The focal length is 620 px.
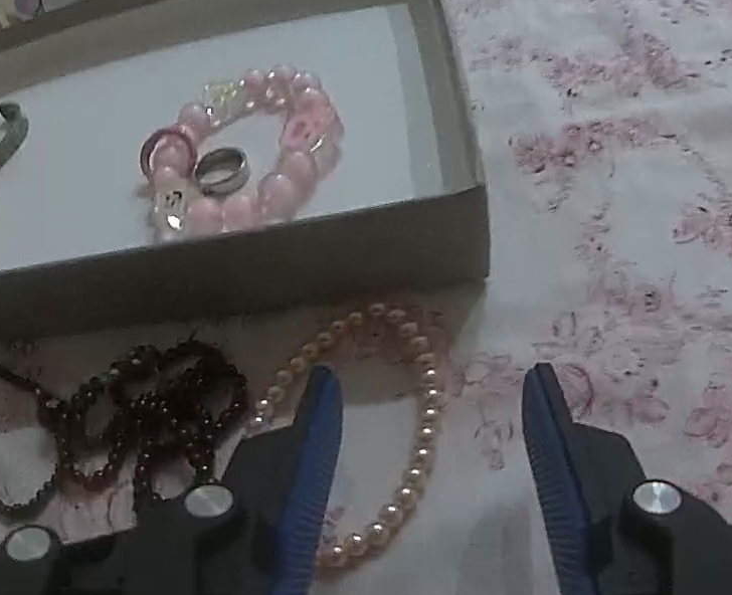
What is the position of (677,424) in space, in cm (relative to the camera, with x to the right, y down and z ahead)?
(7.4, 3.3, 13.5)

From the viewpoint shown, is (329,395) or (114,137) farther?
(114,137)

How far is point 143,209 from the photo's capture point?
8.62 inches

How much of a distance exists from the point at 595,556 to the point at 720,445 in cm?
7.8

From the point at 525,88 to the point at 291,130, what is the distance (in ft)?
0.300

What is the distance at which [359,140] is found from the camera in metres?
0.220

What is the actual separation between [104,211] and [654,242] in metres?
0.195

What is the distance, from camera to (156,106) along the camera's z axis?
0.264 m

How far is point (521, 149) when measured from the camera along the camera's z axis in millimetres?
204

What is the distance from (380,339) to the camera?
16.7 cm

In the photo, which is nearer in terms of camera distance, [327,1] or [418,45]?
[418,45]

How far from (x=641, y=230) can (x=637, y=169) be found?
0.028 meters

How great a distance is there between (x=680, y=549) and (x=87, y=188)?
241mm

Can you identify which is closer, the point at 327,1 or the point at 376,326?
the point at 376,326

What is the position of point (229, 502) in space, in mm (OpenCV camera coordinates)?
(-19, 28, 81)

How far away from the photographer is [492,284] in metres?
0.171

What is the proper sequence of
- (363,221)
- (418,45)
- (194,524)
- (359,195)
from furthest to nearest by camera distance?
(418,45) > (359,195) > (363,221) > (194,524)

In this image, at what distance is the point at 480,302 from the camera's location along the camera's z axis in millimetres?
169

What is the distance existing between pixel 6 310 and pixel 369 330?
11.7 centimetres

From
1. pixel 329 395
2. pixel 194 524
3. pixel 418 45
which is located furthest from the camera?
pixel 418 45

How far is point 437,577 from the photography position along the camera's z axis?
12.7 centimetres

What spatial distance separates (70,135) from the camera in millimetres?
265

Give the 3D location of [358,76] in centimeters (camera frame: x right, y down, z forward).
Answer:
(-0.4, -9.1, 24.6)
